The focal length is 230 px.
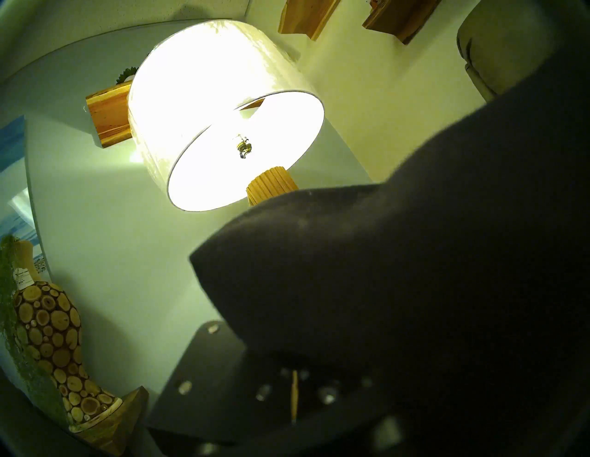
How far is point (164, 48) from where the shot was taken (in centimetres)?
38.3

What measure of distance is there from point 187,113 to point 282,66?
0.216m

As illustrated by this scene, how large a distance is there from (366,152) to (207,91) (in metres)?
1.094

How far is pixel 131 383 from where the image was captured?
56.8 cm

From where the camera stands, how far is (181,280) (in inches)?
29.27

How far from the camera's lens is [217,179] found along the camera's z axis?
68.0 centimetres

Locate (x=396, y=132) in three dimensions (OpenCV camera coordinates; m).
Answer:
(0.529, -0.468, 1.087)

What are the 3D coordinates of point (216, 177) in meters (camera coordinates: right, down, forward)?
(-0.230, -0.144, 0.672)

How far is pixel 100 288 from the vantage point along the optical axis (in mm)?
632

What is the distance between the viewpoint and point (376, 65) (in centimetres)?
99.9

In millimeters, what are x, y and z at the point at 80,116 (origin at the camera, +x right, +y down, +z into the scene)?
(-911, -463, 774)

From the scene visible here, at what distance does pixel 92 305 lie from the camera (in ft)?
1.983

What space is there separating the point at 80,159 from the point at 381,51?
138.9 cm

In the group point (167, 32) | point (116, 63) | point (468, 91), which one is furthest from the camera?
point (167, 32)

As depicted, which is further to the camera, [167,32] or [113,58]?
[167,32]

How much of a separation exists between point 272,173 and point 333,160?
0.821 m

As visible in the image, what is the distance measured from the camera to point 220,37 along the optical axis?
0.395 m

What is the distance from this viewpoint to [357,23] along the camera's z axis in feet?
3.120

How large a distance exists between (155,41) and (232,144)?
1.131 m

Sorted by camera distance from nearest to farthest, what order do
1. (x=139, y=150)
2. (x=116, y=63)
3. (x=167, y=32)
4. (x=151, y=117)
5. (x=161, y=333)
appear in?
(x=151, y=117) < (x=139, y=150) < (x=161, y=333) < (x=116, y=63) < (x=167, y=32)

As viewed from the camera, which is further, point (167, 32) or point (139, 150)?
point (167, 32)

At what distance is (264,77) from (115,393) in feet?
3.085

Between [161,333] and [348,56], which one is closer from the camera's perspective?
[161,333]
